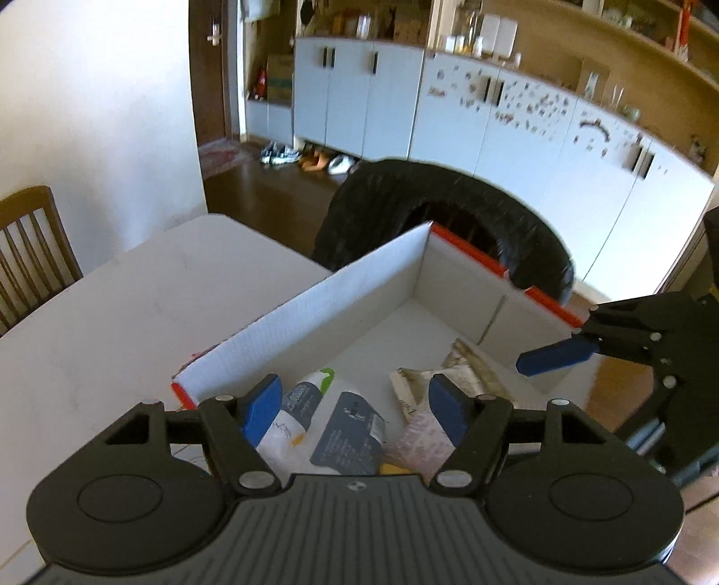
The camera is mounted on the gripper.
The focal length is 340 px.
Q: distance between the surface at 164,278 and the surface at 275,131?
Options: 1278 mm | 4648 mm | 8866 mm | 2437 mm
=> 2437 mm
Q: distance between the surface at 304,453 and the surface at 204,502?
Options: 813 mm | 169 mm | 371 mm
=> 169 mm
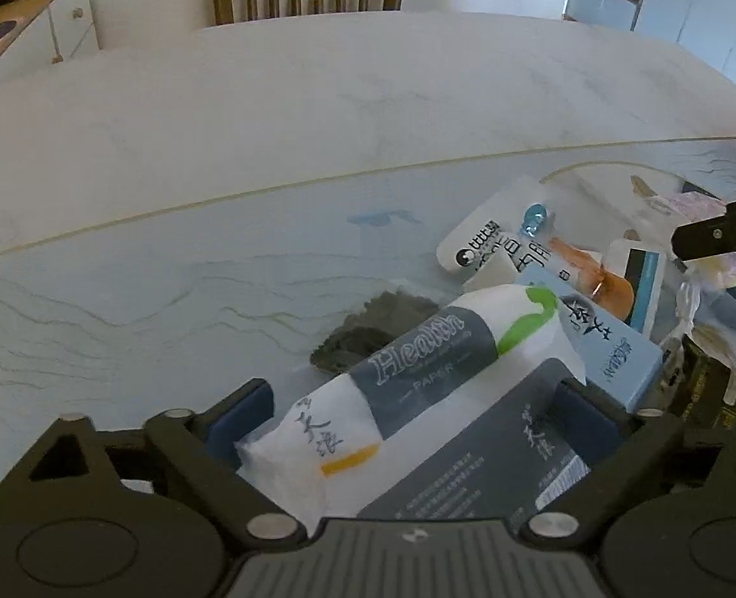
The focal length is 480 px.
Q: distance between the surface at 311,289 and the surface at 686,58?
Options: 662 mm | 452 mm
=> 662 mm
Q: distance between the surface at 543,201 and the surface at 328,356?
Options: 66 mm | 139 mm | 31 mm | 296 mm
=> 139 mm
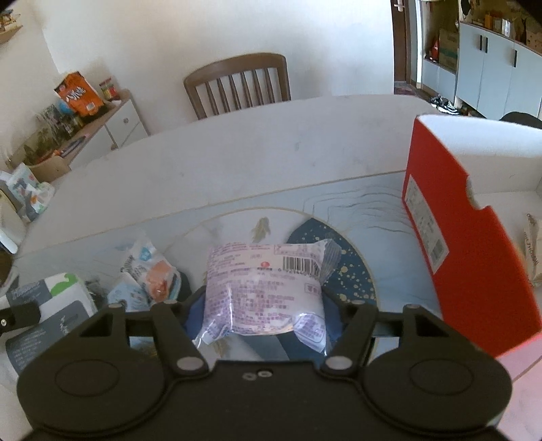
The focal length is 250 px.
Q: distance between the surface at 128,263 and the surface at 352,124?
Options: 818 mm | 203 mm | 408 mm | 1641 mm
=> 408 mm
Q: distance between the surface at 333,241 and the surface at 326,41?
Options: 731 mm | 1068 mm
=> 1068 mm
